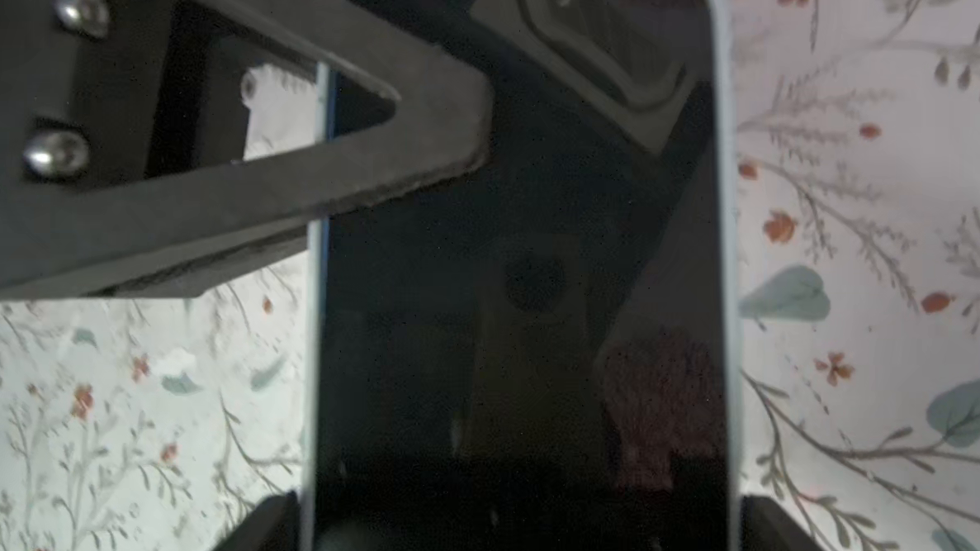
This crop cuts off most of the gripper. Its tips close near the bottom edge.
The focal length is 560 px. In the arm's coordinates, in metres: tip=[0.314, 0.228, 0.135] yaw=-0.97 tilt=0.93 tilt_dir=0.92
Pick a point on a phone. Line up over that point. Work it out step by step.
Phone: pixel (522, 289)
Spot straight below the gripper: (515, 529)
Offset right in the image ~ 0.006 m
Offset up in the image ~ 0.036 m
Image right, in the arm's axes = (cos(yaw), sin(yaw)) = (cos(-0.97), sin(-0.97)) = (0.565, -0.825)
Image up, in the arm's axes = (-sin(yaw), cos(yaw)) = (0.825, 0.565)
Move = offset right * image right + offset up * image up = 0.006 * (0.565, -0.825) + 0.036 * (0.825, 0.565) = (0.033, 0.015) m
Goal = tip + move = (0.314, 0.228) + (0.033, 0.015) = (0.347, 0.243) m
Length of the move = sqrt(0.033**2 + 0.015**2) = 0.036 m
Already lined up (within 0.02 m)? 0.036 >= 0.02, so no
